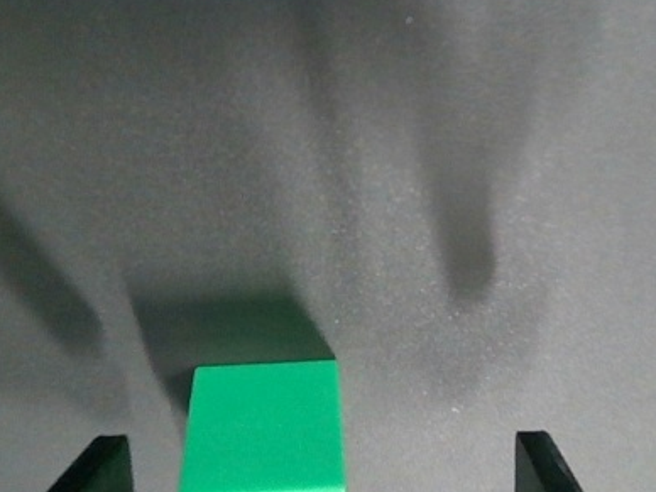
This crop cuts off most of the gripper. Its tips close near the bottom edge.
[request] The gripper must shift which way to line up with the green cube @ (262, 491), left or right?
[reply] left
